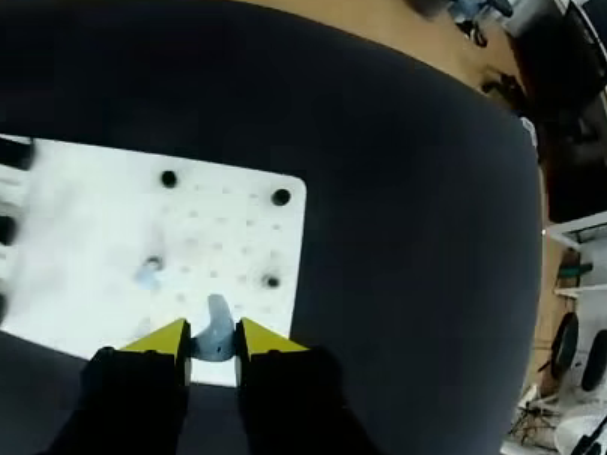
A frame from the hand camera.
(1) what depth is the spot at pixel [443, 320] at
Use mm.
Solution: Approx. 276 millimetres
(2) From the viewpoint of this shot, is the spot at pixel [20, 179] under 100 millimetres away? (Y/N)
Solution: N
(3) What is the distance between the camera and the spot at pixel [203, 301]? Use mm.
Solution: Approx. 207 millimetres
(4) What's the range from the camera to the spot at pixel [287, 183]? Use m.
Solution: Approx. 0.237 metres
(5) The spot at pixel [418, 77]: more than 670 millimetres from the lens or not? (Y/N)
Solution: N
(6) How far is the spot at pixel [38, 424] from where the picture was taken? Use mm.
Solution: Approx. 151 millimetres
